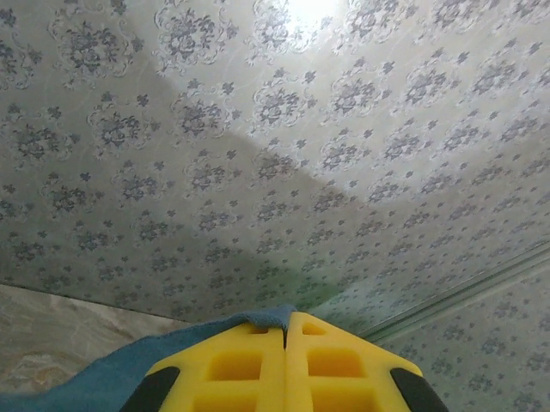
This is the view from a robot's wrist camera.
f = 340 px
What's the distance to the patterned wall seen at (x=258, y=172) from the camera position in cm? Tell me briefly.
Looking through the camera, the patterned wall seen at (x=258, y=172) is about 44.0 cm away.
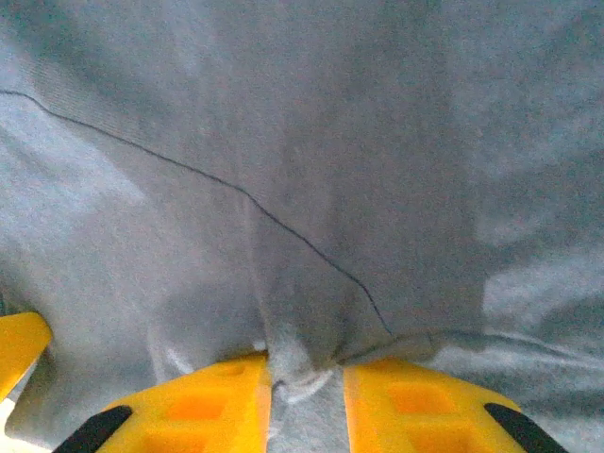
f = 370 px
What's the distance to the cloth seen at (x=293, y=283) from the camera position in cm? Tell me briefly.
Looking through the camera, the cloth seen at (x=293, y=283) is about 9.3 cm away.
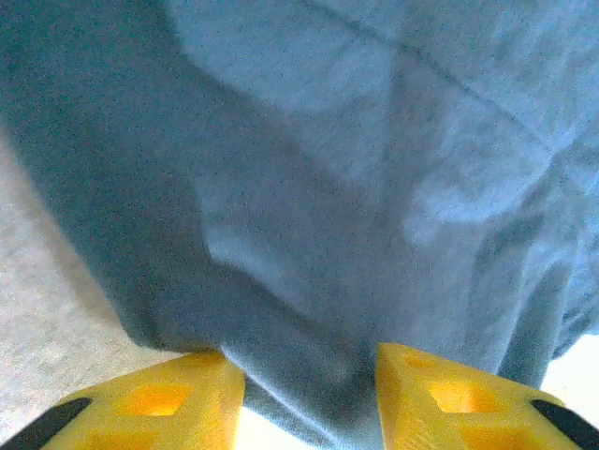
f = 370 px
What's the distance to the teal shirt seen at (x=356, y=187) from the camera position in cm? Tell me briefly.
Looking through the camera, the teal shirt seen at (x=356, y=187) is about 8.0 cm away.
